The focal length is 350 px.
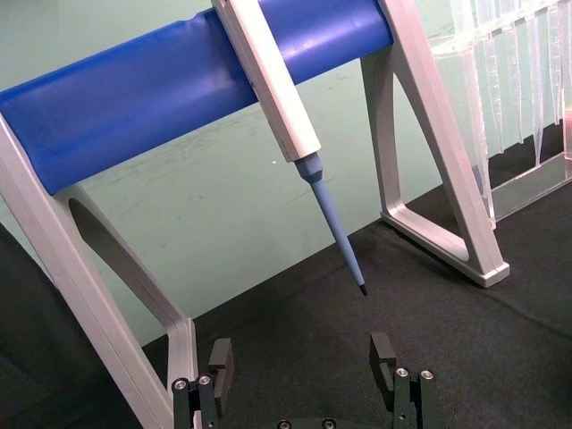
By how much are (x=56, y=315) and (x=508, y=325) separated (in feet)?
2.051

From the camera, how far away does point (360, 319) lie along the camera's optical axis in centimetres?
31.8

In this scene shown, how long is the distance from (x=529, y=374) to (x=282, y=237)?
1.846 feet

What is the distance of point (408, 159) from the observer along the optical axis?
2.650 feet

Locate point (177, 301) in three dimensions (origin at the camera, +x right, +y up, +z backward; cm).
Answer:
(-22.7, -19.1, -72.5)

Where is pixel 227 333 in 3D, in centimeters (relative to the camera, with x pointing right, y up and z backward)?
(-6.3, -13.1, -36.8)

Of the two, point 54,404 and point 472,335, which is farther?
point 54,404

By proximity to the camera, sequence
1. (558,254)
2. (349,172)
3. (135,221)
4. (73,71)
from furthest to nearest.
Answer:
(349,172) → (135,221) → (558,254) → (73,71)

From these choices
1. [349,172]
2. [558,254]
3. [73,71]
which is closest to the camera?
[73,71]

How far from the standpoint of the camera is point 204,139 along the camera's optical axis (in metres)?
0.644

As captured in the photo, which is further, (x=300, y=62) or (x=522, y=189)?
(x=522, y=189)

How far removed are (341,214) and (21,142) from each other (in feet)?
2.107

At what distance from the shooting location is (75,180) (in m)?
0.226

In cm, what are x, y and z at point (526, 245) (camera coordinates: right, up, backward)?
(21.7, -3.3, -31.6)

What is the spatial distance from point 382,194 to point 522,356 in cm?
21.6

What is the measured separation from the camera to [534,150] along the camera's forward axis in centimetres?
44.1

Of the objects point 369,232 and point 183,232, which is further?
point 183,232

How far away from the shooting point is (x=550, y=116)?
18.79 inches

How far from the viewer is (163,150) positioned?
625mm

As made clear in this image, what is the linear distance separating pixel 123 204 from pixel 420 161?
64.2 cm

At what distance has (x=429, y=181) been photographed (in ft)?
2.777

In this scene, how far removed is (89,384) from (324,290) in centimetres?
27.7

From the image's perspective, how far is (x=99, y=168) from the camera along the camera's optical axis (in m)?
0.227
